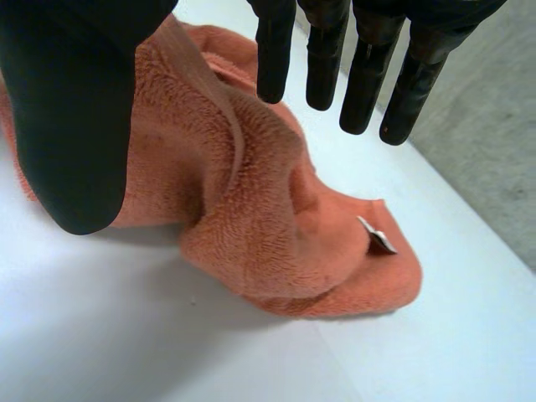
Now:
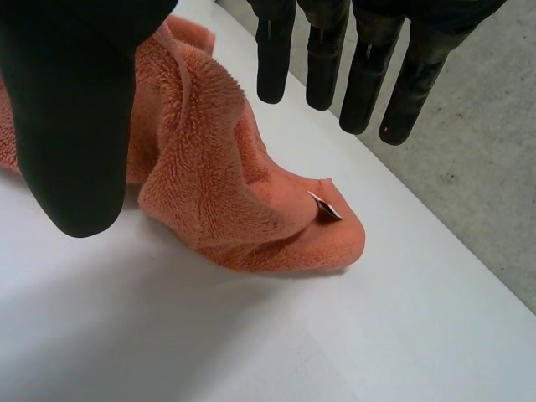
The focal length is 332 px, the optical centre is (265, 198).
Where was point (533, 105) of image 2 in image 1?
out of view
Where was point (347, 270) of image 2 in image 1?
[398, 310]
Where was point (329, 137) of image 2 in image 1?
[380, 145]
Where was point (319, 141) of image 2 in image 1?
[369, 150]
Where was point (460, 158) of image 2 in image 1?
[530, 172]
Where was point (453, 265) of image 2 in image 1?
[517, 295]
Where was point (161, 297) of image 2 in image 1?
[199, 347]
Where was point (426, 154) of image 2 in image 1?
[489, 165]
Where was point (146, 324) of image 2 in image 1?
[184, 379]
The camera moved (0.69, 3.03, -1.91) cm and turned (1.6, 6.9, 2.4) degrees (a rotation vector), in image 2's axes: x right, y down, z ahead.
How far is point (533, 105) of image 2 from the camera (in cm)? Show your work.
Match in image 1: out of view, so can't triangulate
Depth by eye ≈ 56.4 cm
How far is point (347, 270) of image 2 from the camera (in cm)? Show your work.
Match in image 1: (398, 310)
Lens distortion: small
Corrected for the turn = (398, 310) rotated by (-1.6, -6.9, -2.4) degrees = (359, 311)
Disparity in y = 311 − 270 = 41 px
Pixels from centre = 311 − 198 = 113 px
Depth = (focal length × move down − pixels from centre × move ahead) / disparity = (332 × 3.03 − 113 × (-1.91)) / 41 = (1005.96 − (-215.83)) / 41 = 1221.79 / 41 = 29.8 cm
